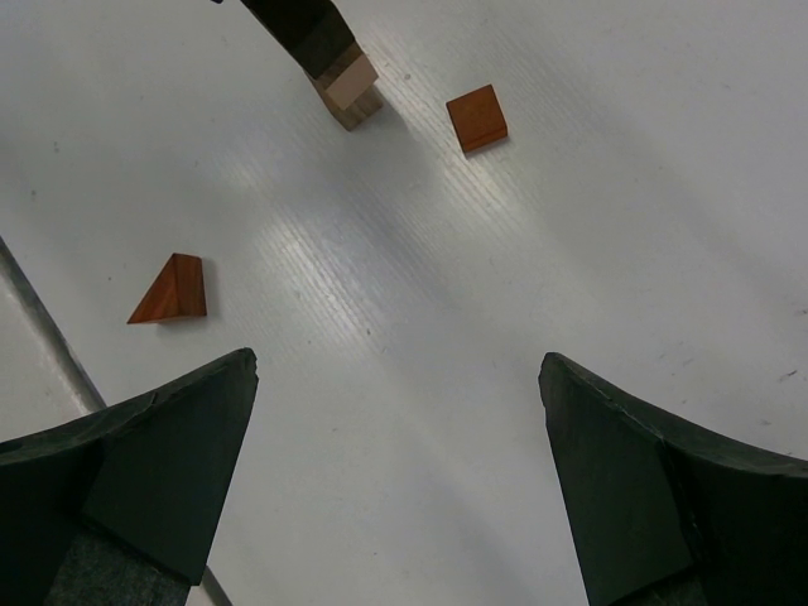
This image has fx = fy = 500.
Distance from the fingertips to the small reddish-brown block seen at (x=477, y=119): 20.1 cm.
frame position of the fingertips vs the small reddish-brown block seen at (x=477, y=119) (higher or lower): Lower.
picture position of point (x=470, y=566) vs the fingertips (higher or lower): Lower.
